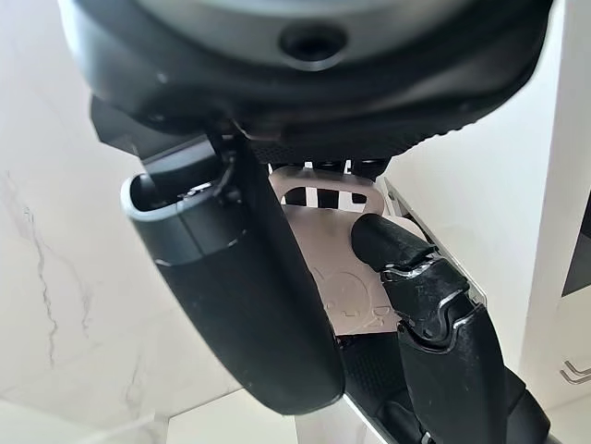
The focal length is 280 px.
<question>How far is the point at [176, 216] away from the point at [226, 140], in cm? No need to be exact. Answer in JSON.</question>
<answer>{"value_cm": 2}</answer>
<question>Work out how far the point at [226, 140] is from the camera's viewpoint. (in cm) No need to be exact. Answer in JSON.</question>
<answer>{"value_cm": 6}</answer>
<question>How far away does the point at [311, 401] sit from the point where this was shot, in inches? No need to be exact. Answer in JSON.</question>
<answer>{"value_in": 3}</answer>
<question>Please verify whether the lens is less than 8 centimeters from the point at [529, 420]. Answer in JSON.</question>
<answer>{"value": false}</answer>
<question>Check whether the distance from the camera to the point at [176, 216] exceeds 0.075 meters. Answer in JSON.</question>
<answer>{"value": false}</answer>
